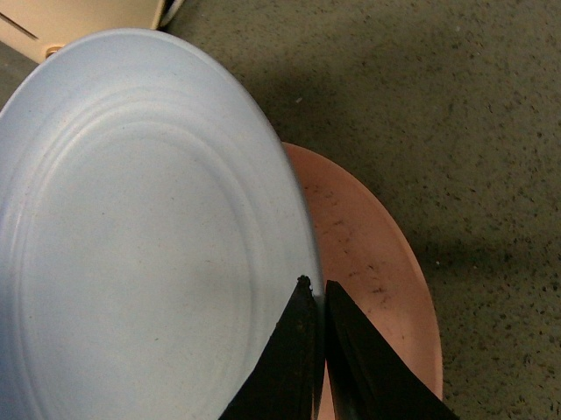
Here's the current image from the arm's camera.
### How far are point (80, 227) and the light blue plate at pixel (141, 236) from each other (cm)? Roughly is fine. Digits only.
4

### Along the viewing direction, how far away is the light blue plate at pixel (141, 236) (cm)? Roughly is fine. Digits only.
15

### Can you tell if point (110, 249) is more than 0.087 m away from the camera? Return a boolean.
true

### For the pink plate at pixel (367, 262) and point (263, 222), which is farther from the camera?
pink plate at pixel (367, 262)

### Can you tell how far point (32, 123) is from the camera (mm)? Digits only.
177

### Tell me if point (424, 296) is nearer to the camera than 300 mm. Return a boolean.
true

